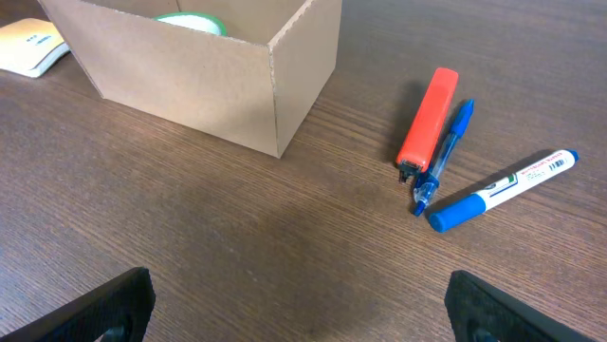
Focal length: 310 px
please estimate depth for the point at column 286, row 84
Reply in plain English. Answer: The range from the camera to the point at column 286, row 84 is 0.213 m.
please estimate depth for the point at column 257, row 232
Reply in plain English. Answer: The range from the camera to the point at column 257, row 232 is 0.217 m.
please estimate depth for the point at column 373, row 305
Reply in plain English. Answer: The range from the camera to the point at column 373, row 305 is 0.189 m.
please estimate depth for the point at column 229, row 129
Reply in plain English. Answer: The range from the camera to the point at column 229, row 129 is 0.255 m.
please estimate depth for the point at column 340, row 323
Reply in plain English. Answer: The range from the camera to the point at column 340, row 323 is 0.183 m.
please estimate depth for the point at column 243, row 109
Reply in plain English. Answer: The range from the camera to the point at column 243, row 109 is 0.227 m.
